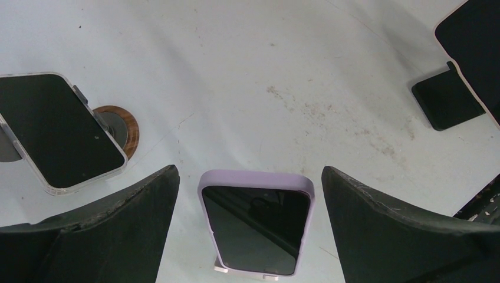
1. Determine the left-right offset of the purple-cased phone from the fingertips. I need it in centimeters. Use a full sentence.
The horizontal offset in the image from the tool tip to the purple-cased phone is 1.1 cm to the left.
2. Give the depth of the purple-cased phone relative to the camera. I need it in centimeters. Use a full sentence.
The distance between the lens and the purple-cased phone is 15.1 cm.
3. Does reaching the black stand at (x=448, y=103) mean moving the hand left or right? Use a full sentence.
The black stand at (x=448, y=103) lies to the gripper's right.
